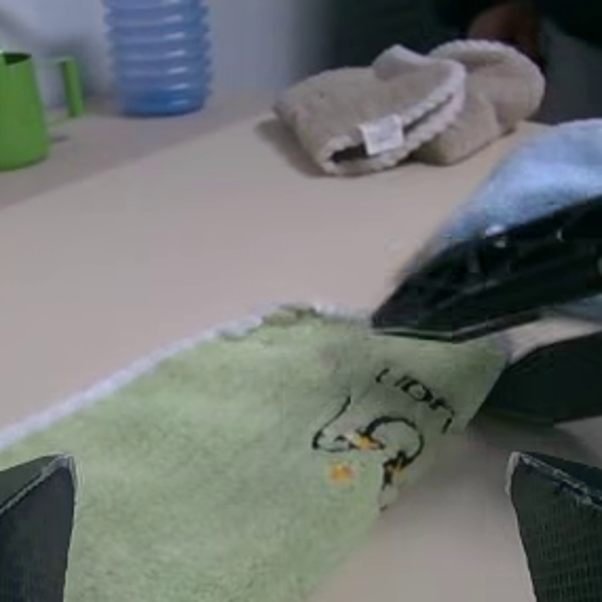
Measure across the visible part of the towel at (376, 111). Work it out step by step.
Physical span ≈ 18.1 cm
Edges: (283, 123), (541, 90)
Span in the image = √((541 − 283)² + (123 − 90)²) = 260 px
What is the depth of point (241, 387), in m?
0.273
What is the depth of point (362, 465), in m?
0.233
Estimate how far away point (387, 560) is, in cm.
21.2
